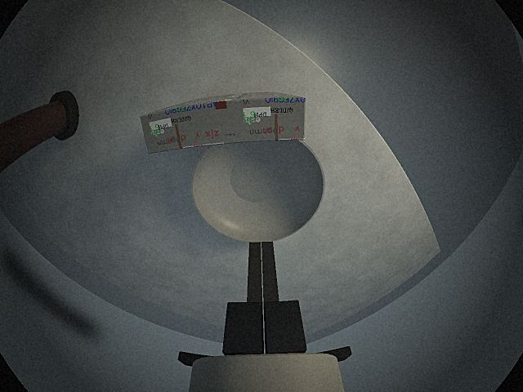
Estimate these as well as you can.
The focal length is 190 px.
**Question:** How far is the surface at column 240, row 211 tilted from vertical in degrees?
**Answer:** ~65°

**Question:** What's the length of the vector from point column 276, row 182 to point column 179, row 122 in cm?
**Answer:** ~20.3cm

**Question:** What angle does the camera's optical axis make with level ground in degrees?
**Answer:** ~57°

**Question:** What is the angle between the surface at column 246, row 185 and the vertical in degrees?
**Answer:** ~90°

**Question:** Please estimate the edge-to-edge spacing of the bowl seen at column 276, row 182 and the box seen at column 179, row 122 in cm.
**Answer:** ~1.2cm

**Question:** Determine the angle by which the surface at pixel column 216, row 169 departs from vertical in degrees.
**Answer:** ~63°

